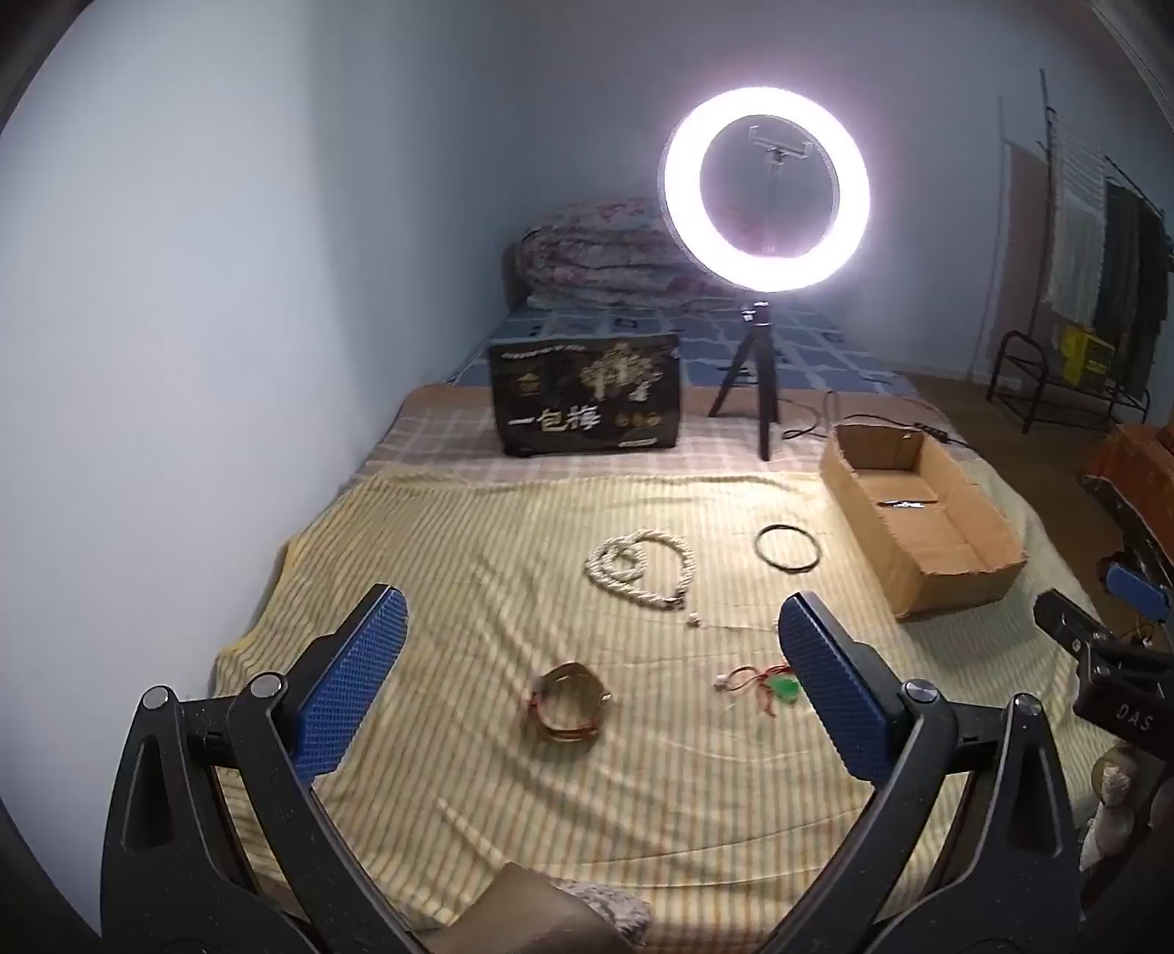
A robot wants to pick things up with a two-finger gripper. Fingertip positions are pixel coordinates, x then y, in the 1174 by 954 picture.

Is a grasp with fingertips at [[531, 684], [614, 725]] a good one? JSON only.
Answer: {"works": true}

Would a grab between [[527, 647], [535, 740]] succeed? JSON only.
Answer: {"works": false, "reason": "slips"}

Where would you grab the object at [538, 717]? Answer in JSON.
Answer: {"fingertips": [[514, 712], [624, 699]]}

